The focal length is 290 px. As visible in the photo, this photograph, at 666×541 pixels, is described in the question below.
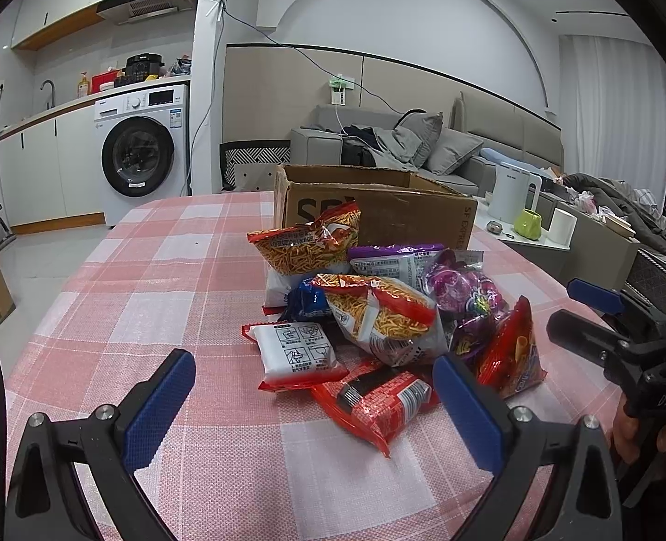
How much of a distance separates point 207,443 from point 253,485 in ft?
0.137

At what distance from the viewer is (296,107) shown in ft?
6.693

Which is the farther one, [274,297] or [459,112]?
[459,112]

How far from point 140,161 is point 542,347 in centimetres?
210.8

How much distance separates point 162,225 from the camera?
439 millimetres

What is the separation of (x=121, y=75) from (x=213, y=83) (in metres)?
0.900

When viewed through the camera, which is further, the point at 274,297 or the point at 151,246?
the point at 151,246

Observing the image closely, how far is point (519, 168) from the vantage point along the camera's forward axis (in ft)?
3.093

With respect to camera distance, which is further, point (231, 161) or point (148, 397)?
point (231, 161)

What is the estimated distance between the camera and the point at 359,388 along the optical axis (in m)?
0.170

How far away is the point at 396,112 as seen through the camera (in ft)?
7.240

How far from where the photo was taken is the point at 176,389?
0.087 m

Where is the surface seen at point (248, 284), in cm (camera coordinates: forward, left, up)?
(31.3, 9.5, -1.6)

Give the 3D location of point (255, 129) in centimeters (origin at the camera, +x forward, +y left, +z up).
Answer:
(206.2, 61.5, 114.7)

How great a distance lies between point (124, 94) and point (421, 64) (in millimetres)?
2401

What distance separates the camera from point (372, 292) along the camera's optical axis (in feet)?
0.638

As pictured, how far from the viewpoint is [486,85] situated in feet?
7.193

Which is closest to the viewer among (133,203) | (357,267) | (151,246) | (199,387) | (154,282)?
(199,387)

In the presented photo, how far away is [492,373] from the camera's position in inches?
6.83

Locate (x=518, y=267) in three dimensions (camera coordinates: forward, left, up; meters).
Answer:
(0.444, -0.342, 0.004)

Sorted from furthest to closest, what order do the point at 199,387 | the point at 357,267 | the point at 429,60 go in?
the point at 429,60 > the point at 357,267 > the point at 199,387

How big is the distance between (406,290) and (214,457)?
17.0 cm

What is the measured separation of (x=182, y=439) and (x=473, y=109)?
3068 millimetres
